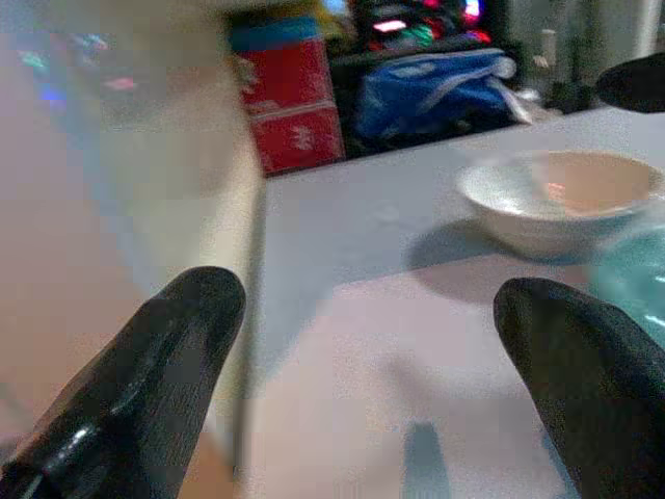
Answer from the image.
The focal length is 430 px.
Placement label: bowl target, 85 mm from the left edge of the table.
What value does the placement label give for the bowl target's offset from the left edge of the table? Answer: 85 mm
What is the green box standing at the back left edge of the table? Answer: The box there is red, not green.
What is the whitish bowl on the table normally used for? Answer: It is normally used for holding or serving food.
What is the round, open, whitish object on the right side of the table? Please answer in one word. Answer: Bowl
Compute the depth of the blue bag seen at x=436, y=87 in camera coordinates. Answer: Approximately 78.6 cm
